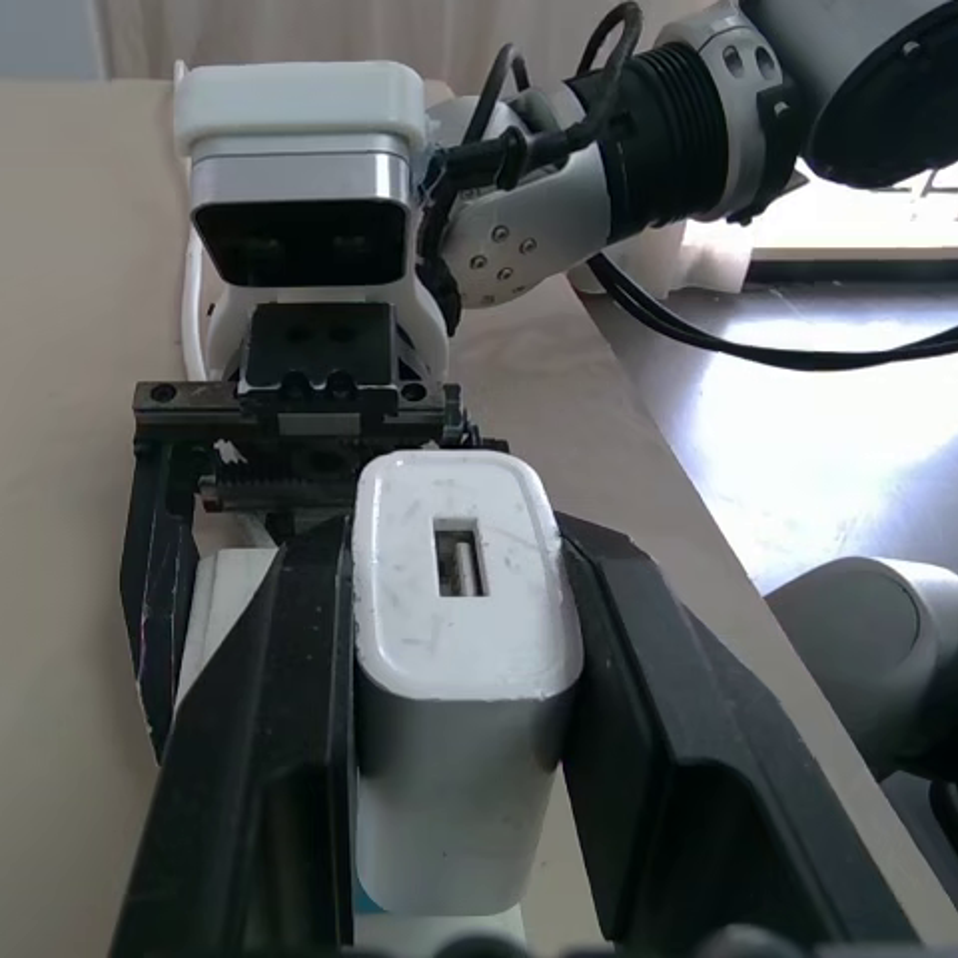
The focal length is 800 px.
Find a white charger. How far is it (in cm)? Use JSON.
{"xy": [456, 677], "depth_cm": 7.3}
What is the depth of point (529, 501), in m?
0.090
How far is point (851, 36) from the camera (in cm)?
23.0
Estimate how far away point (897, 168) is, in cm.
25.0
